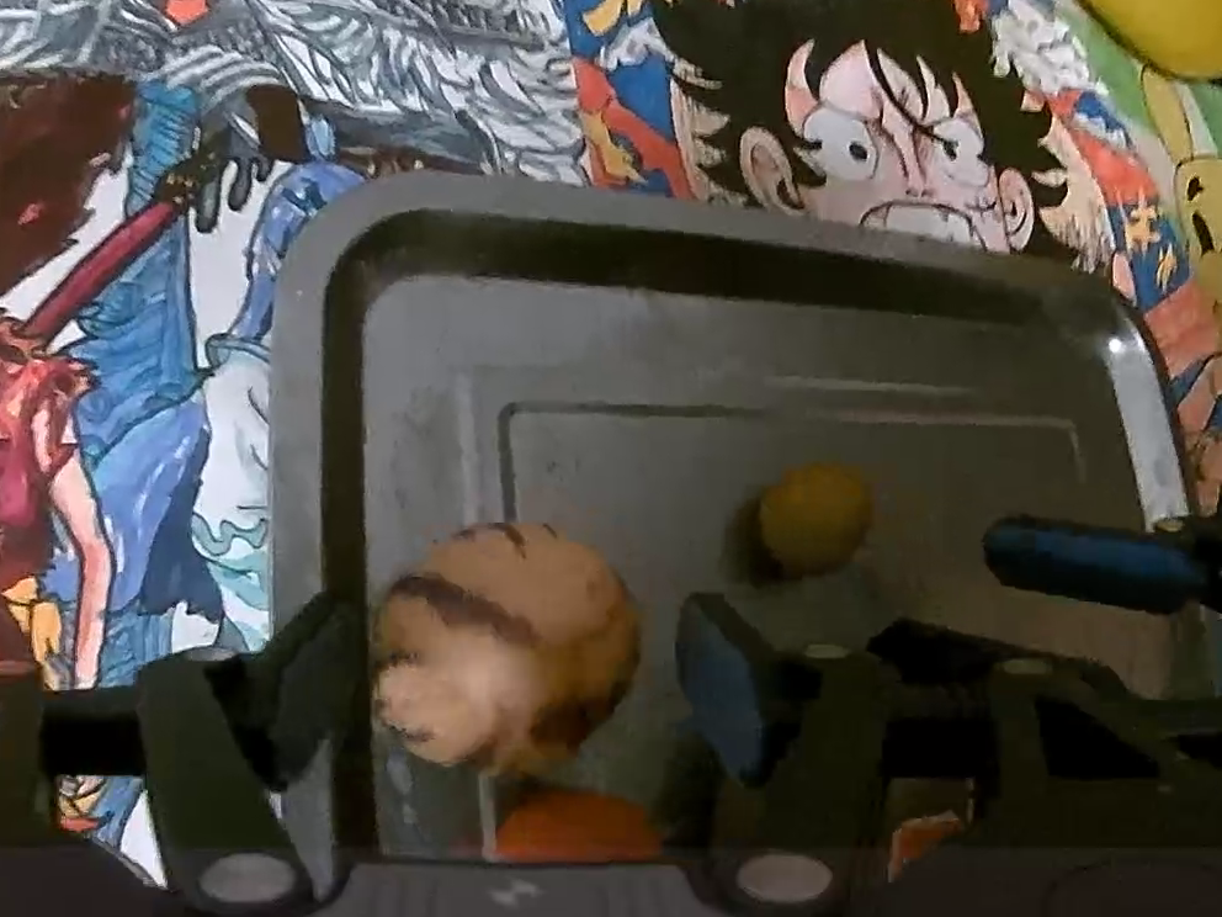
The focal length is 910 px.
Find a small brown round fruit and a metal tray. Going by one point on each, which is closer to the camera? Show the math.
Small brown round fruit: at (817, 515), depth ~ 20.6 cm
Metal tray: at (754, 275), depth ~ 24.0 cm
Depths: 20.6 < 24.0
Answer: small brown round fruit
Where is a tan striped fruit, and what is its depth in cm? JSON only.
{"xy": [508, 640], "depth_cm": 15.3}
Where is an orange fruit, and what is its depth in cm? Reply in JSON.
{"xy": [577, 826], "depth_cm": 16.4}
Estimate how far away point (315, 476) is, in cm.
18.1
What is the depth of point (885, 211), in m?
0.273
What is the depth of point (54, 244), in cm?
18.3
